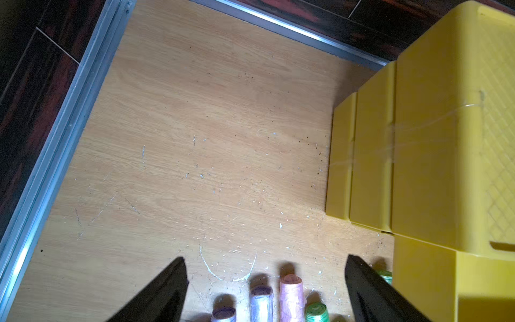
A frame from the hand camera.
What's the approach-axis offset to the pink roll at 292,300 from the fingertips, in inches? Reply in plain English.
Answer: The forward offset of the pink roll at 292,300 from the gripper's fingertips along the approach axis is 4.0 inches.
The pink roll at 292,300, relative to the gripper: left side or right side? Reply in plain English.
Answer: With respect to the fingers, the pink roll at 292,300 is located on the right.
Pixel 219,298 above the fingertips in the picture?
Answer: No.
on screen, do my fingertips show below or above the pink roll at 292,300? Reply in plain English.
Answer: In the picture, the fingertips are above the pink roll at 292,300.
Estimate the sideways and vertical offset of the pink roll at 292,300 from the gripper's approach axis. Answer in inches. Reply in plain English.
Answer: To center the pink roll at 292,300 on the tool axis, the gripper moves 1.8 inches right and 8.7 inches down.
